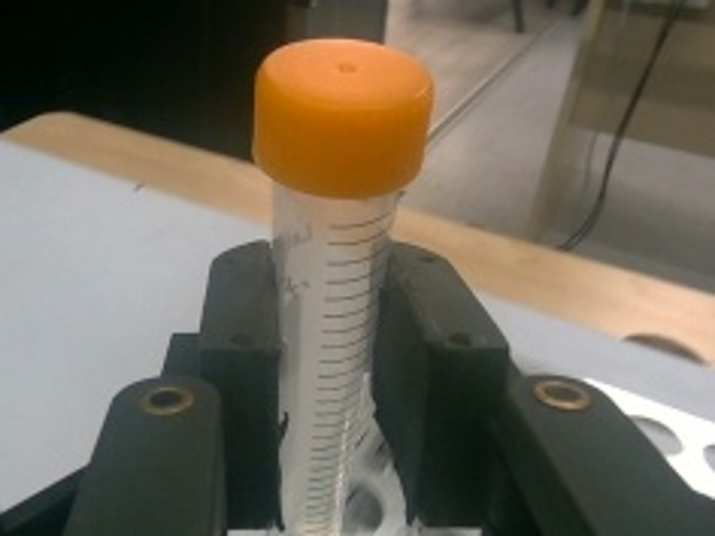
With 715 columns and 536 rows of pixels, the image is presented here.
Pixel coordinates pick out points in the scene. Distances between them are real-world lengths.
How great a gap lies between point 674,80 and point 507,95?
1.279m

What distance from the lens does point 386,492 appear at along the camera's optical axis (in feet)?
0.610

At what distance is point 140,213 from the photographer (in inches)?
17.01

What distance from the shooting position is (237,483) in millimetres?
78

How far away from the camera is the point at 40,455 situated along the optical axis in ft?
0.878

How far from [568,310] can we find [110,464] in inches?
15.08

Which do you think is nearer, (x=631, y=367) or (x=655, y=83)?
(x=631, y=367)

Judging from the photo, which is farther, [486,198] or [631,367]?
[486,198]

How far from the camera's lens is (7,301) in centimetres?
34.8

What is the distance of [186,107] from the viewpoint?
4.684ft

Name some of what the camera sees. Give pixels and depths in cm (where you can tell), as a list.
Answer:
- tube [334, 319]: 8.8 cm
- metal rack [680, 467]

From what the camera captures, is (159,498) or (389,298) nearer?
(159,498)

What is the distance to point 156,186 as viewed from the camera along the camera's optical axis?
1.624 feet

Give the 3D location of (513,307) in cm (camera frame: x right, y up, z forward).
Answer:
(8.6, -2.3, 38.1)

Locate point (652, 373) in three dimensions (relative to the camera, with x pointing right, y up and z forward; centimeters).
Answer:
(14.6, -5.4, 34.5)

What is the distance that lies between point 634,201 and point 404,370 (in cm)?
204.5

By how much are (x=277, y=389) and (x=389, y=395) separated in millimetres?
21

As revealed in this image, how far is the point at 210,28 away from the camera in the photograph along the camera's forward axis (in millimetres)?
1360
